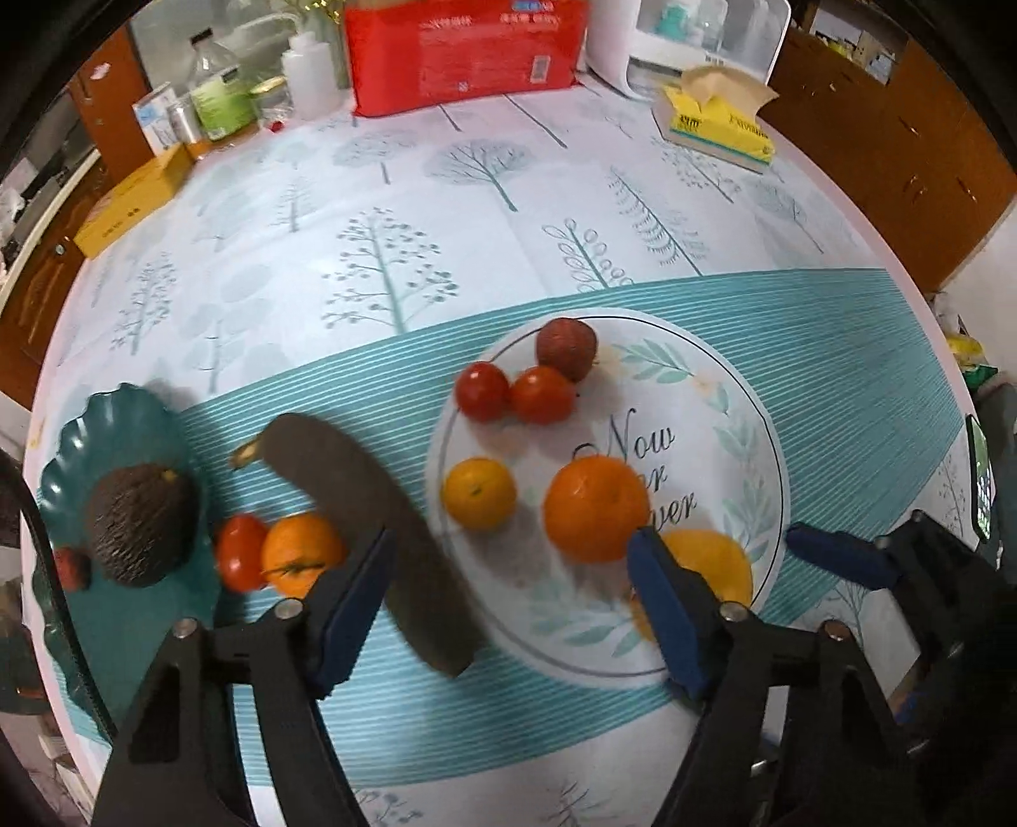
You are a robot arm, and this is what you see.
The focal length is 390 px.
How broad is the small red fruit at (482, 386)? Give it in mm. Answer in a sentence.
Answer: Measured across, the small red fruit at (482, 386) comes to 25 millimeters.
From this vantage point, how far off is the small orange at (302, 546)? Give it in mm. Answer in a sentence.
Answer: Along the camera's viewing axis, the small orange at (302, 546) is 132 millimeters out.
